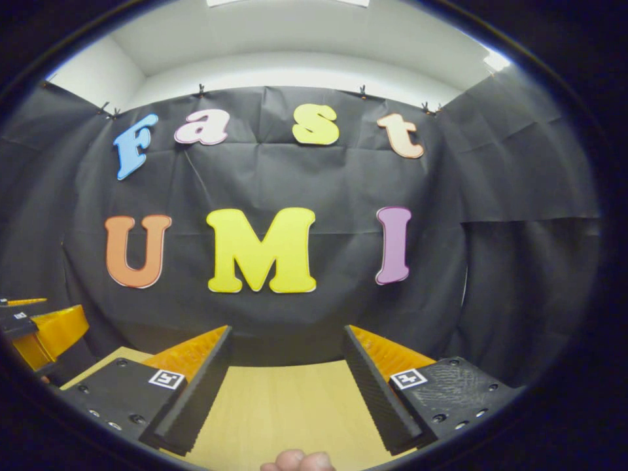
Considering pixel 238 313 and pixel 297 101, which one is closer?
pixel 238 313

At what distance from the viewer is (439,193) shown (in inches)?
31.05

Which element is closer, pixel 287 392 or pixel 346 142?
pixel 287 392

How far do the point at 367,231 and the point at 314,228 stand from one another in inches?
7.14

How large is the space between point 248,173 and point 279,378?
0.792 meters

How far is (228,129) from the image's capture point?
670 millimetres

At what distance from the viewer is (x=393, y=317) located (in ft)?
2.245

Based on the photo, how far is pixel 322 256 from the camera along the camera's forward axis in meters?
0.655

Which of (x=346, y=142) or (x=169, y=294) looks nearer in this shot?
(x=169, y=294)

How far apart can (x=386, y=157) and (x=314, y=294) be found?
25.52 inches

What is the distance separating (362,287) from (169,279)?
25.34 inches

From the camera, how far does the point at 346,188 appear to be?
0.710m

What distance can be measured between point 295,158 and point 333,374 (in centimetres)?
86.4

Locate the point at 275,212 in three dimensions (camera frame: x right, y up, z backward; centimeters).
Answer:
(-12.0, 8.1, -65.3)

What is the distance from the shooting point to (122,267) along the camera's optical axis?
20.63 inches

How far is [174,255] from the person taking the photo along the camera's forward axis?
1.897ft

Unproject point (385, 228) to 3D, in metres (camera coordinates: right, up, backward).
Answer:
(0.251, 0.028, -0.705)

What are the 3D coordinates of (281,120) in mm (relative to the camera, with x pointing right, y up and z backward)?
(-110, 513, -700)

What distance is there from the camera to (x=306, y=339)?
616mm

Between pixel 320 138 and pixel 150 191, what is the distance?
68.2 centimetres

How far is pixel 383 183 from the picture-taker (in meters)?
0.742
